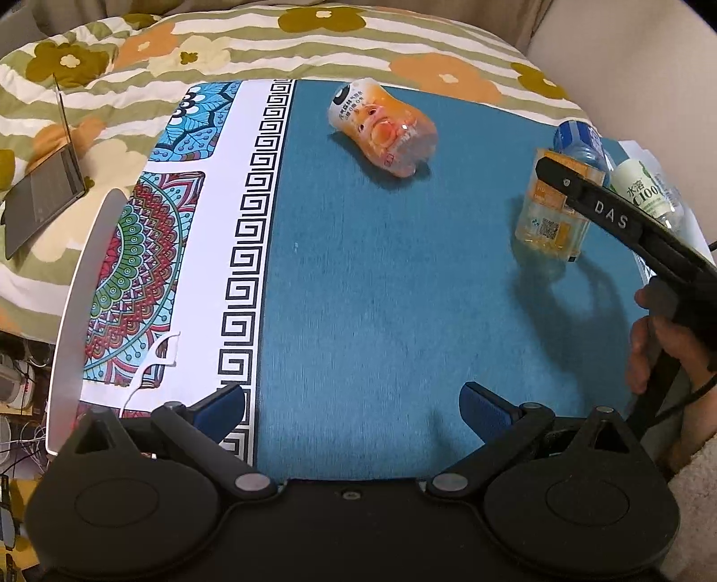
Distance of the orange cup at (385, 127) from the lens? (in centimetres) 22.1
Depth difference? the flowered quilt at (268, 40) vs. the patterned cloth at (179, 250). (in centimetres) 44.7
From the camera, how far is the spot at pixel (232, 471)? (in centimetres) 6.4
Find the distance between the spot at pixel (134, 529) and the camera. (in centimetres) 3.9
I want the one farther from the camera, the spot at pixel (616, 357) or the spot at pixel (188, 363). spot at pixel (616, 357)
Give me the depth of the spot at pixel (177, 265). (in centimetres) 21.5
how far the patterned cloth at (179, 250) from the flowered quilt at (268, 40)
(in centimetres) 82.9
